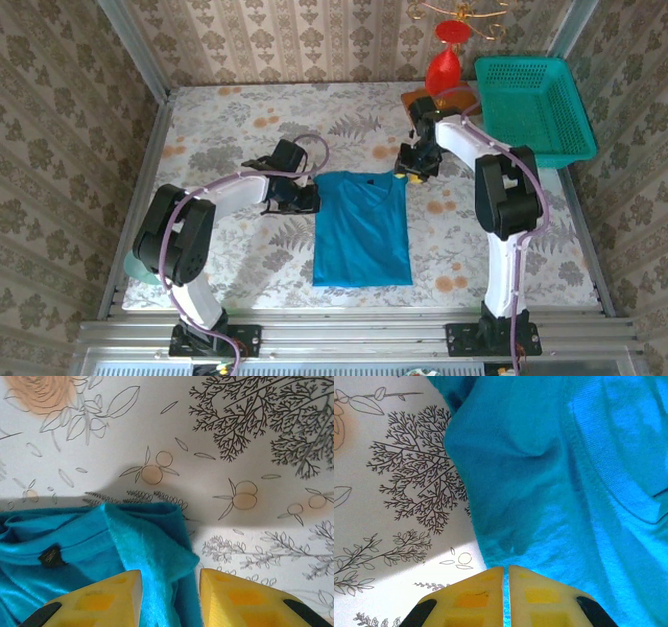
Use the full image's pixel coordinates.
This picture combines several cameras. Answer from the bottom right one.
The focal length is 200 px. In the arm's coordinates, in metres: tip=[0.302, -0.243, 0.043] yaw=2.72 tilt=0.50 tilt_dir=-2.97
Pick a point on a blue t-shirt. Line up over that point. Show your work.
Blue t-shirt: pixel (553, 481)
Going straight down, the gripper lands at: (493, 560)
Gap right in the image: about 0.033 m
Gap up in the image: about 0.042 m
Image right, in the arm's axes = (cos(yaw), sin(yaw)) = (cos(2.72), sin(2.72)) = (-0.912, 0.409)
Image up, in the arm's axes = (-sin(yaw), cos(yaw)) = (-0.409, -0.912)
Move = gap right * image right + gap up * image up = 0.033 * (-0.912, 0.409) + 0.042 * (-0.409, -0.912) = (-0.047, -0.025) m
Goal = tip + move = (0.302, -0.243) + (-0.047, -0.025) = (0.255, -0.268) m
Length of the move = sqrt((-0.047)^2 + (-0.025)^2) = 0.053 m
Already lined up (within 0.02 m)? 0.053 >= 0.02, so no
